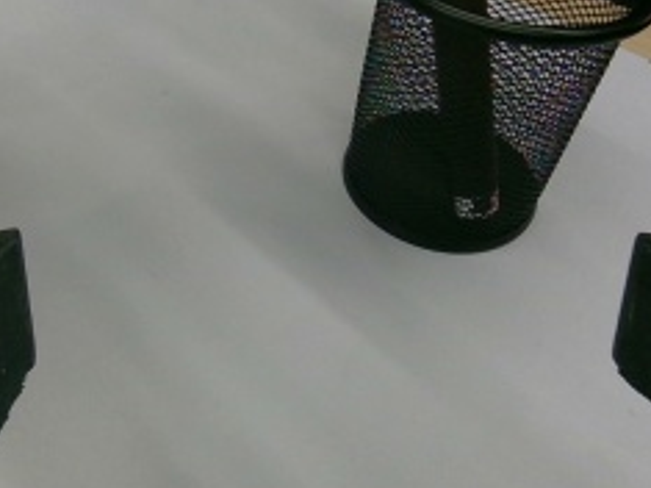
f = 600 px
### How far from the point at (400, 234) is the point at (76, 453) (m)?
0.140 m

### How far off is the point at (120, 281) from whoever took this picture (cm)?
21.5 cm

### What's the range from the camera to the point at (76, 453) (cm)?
17.4 cm

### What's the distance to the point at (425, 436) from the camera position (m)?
0.193 m

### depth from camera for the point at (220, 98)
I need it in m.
0.290 m

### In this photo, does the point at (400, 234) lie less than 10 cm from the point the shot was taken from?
nope

